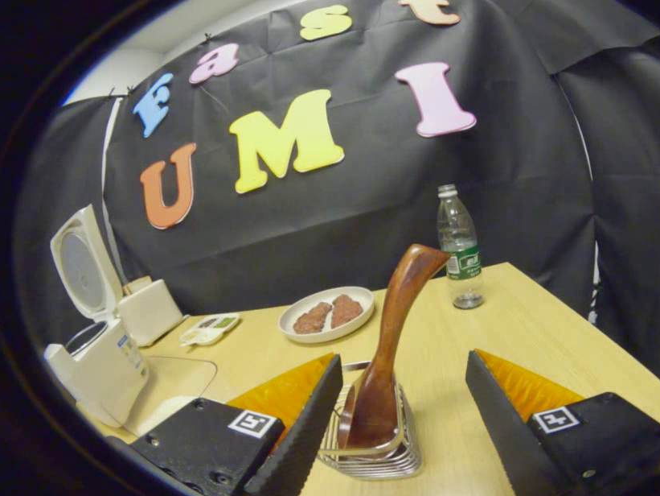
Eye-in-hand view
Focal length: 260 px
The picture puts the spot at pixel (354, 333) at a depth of 433 millimetres.
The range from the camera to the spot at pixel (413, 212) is 686 millimetres.
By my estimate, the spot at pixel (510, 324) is 297 millimetres from the camera.
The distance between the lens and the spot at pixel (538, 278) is 607 millimetres.
